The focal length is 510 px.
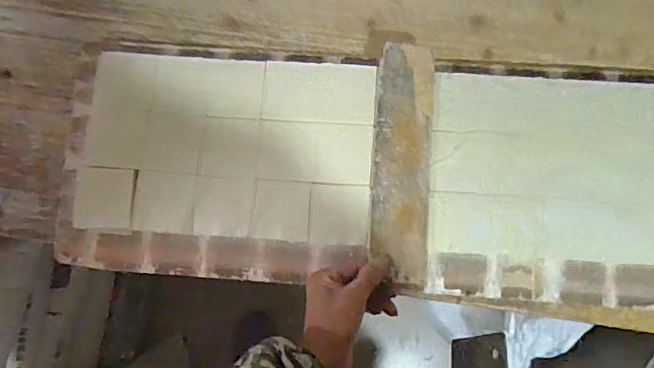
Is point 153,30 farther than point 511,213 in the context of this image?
Yes

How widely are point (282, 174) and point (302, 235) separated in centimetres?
7.4

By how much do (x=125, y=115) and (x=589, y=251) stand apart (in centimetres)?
57.1

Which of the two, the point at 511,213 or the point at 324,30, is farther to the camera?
the point at 324,30

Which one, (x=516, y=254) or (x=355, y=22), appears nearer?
(x=516, y=254)

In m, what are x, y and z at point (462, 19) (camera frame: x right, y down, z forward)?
(0.177, -0.215, 0.668)

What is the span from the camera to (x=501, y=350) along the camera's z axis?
527 mm

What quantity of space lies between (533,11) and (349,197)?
350 mm

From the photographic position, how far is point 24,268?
0.93 m

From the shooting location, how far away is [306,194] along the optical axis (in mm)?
591

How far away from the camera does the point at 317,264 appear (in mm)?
612

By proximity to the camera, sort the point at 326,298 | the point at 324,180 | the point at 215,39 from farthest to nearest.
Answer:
the point at 215,39
the point at 324,180
the point at 326,298

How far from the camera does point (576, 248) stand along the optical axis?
59.3 cm

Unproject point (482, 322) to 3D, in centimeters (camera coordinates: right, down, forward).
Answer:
(34.2, 30.5, 112.3)

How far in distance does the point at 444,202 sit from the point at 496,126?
10.7cm

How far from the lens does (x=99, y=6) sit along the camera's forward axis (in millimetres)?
679

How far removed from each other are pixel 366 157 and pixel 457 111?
11.9 cm

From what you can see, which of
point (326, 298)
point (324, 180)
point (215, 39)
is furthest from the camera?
point (215, 39)

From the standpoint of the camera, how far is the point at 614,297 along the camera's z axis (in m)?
0.59

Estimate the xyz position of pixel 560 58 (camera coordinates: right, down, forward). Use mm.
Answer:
(297, -160, 648)

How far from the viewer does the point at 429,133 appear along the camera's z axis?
589mm

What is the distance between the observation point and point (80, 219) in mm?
589

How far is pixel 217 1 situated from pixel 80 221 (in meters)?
0.34
